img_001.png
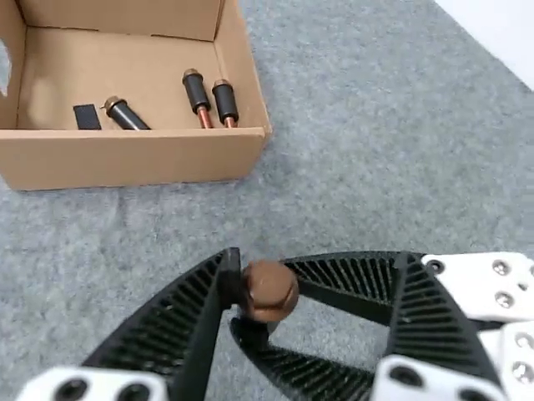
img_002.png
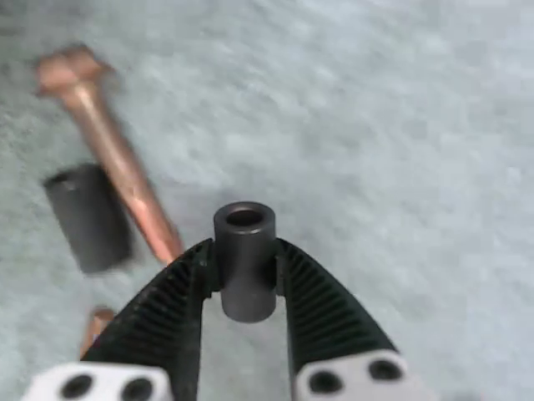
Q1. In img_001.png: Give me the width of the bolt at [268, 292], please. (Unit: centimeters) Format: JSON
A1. {"answer_cm": 1.8}

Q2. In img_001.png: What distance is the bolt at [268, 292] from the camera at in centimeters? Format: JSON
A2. {"answer_cm": 12.4}

